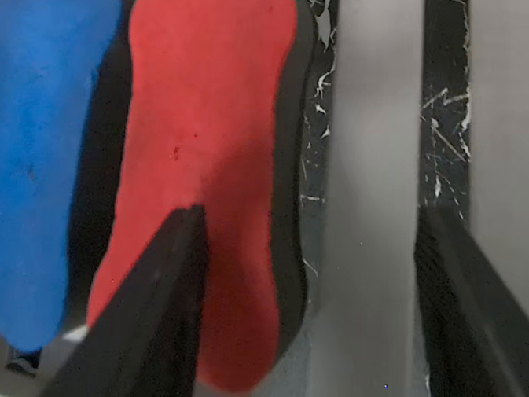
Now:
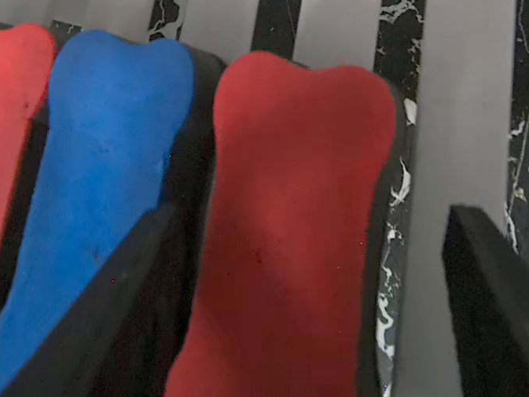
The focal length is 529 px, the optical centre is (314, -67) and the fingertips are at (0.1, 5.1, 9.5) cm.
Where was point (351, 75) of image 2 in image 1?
out of view
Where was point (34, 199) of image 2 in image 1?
out of view
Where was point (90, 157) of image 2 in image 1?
[26, 84]
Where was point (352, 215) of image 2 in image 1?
[259, 103]
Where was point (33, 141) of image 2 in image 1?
out of view
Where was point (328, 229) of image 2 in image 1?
[239, 119]
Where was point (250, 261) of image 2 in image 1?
[169, 158]
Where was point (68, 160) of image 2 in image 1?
[6, 89]
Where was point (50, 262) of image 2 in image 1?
out of view
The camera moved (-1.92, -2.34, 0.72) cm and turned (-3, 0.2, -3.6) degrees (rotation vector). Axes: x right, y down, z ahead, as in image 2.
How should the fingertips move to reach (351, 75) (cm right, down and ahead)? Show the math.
In image 1: out of view, so can't triangulate
Estimated depth ≈ 10.1 cm
Right of the camera ≈ 0.7 cm
Down from the camera ≈ 2.5 cm
From the fingertips = (right, down, depth) - fingertips = (0.7, 2.5, 10.1) - (0.1, 5.1, 9.5) = (0.6, -2.6, 0.6) cm
Between the fingers? no
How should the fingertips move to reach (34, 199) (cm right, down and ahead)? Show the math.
In image 1: out of view, so can't triangulate
Estimated depth ≈ 11.3 cm
Right of the camera ≈ -6.0 cm
Down from the camera ≈ 5.3 cm
From the fingertips = (right, down, depth) - fingertips = (-6.0, 5.3, 11.3) - (0.1, 5.1, 9.5) = (-6.1, 0.2, 1.8) cm
Between the fingers? no
